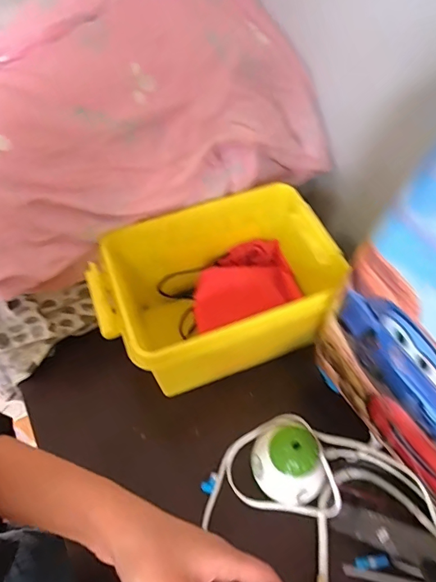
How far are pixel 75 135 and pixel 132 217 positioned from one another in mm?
117

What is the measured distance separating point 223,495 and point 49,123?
49.2 centimetres

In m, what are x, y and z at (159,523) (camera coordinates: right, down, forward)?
(-0.037, 0.146, 0.283)

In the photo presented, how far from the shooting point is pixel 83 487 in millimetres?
283

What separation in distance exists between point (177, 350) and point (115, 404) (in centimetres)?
31.0

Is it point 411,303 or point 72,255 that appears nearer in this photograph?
point 411,303

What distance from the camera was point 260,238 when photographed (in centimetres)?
67.6

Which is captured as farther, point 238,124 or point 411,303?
point 238,124

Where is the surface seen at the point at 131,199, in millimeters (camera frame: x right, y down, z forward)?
(-108, -114, 554)

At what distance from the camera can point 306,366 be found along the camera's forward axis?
2.260 feet

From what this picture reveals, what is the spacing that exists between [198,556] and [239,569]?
3.1 cm

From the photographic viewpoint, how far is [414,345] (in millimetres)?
358

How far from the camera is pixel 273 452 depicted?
49.9 cm

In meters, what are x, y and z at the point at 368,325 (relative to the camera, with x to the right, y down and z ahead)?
(0.134, 0.030, 0.398)

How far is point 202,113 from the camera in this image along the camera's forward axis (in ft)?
1.847

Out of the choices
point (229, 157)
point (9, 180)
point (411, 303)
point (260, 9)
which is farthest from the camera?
point (260, 9)

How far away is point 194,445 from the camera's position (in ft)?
2.368

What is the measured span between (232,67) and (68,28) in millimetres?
215

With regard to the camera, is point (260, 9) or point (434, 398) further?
point (260, 9)

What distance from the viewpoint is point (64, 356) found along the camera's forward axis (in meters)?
0.705

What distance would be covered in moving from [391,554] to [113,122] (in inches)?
22.81

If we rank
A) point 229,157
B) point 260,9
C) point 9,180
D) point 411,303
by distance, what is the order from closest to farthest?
1. point 411,303
2. point 9,180
3. point 229,157
4. point 260,9

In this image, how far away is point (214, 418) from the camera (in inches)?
28.55
